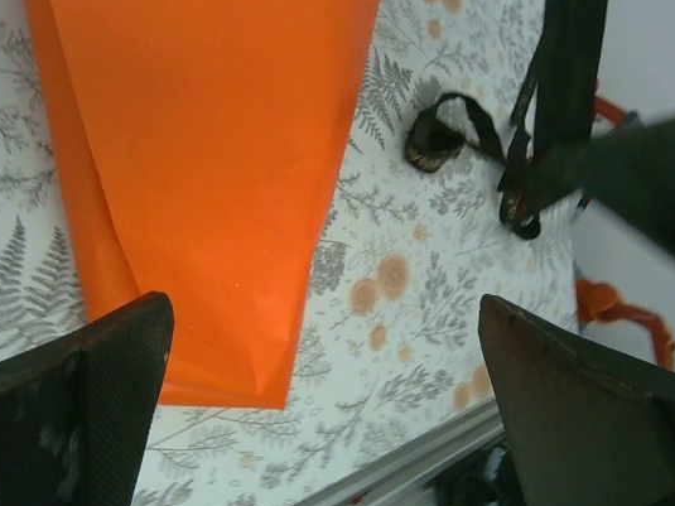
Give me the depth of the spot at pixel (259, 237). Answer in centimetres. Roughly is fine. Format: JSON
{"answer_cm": 29}

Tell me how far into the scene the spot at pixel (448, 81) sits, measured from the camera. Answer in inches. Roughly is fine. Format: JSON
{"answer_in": 20}

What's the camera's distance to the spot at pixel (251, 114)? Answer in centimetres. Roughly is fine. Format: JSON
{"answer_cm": 28}

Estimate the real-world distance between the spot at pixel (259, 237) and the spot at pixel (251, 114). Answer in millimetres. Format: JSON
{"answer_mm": 71}

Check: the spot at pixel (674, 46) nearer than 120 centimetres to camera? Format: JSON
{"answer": true}

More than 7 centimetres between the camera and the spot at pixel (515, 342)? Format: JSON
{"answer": true}

